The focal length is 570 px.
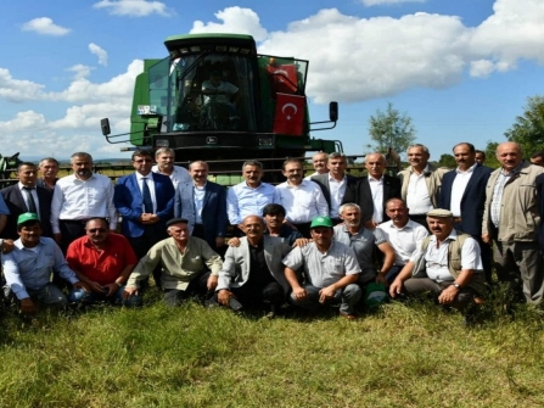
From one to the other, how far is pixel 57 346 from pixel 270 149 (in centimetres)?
539

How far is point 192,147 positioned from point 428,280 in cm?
455

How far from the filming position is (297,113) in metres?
10.3

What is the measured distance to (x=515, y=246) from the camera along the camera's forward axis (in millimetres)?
5233

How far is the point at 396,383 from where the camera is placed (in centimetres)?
390

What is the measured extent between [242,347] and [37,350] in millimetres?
1602

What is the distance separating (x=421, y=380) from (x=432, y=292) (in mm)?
1505

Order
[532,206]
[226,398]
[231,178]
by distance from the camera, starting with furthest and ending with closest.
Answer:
[231,178]
[532,206]
[226,398]

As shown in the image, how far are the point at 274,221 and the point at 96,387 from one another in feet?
8.21

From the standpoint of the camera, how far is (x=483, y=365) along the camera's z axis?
4251 millimetres

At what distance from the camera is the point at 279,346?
465 centimetres

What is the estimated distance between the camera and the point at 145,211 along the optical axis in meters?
6.04

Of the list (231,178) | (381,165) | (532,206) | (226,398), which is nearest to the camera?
(226,398)

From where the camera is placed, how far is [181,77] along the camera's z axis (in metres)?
9.23

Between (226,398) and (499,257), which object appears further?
(499,257)

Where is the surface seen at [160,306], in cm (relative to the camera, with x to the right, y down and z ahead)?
(-107, 98, 539)

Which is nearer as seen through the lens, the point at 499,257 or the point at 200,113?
the point at 499,257

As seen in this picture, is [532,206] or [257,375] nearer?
[257,375]

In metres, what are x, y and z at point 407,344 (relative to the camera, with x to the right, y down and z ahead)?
(1.09, 1.14, 4.71)

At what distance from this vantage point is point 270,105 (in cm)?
1034

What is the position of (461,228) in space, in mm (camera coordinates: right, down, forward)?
(1833, 235, 5641)

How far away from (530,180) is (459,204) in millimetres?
741

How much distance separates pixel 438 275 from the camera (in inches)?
209
